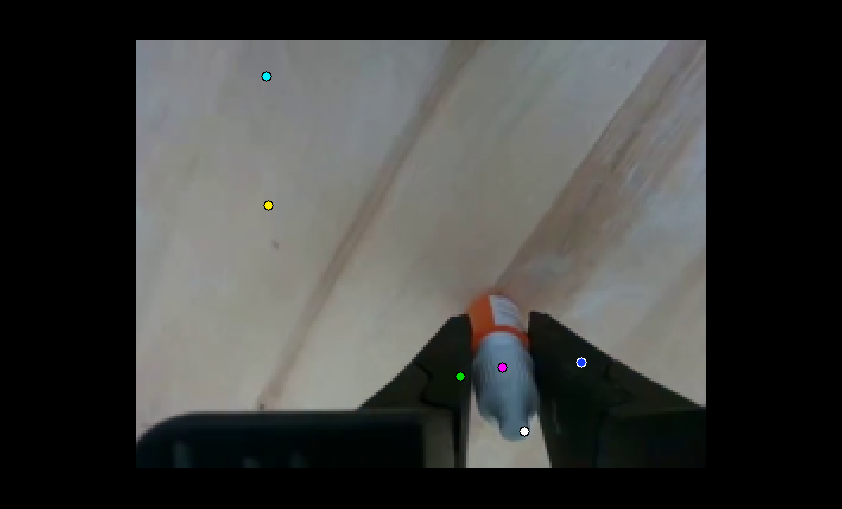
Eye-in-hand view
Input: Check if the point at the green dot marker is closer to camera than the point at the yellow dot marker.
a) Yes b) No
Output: a) Yes
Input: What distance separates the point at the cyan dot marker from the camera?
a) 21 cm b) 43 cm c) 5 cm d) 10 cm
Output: d) 10 cm
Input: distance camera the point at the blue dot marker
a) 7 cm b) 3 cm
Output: a) 7 cm
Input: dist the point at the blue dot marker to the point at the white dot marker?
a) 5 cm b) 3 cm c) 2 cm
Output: c) 2 cm
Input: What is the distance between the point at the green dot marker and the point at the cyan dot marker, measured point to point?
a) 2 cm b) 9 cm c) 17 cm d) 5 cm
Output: b) 9 cm
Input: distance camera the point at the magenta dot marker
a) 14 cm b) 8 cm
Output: b) 8 cm
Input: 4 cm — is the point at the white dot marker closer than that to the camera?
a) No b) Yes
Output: a) No
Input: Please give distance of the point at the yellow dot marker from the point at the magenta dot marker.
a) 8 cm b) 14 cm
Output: a) 8 cm
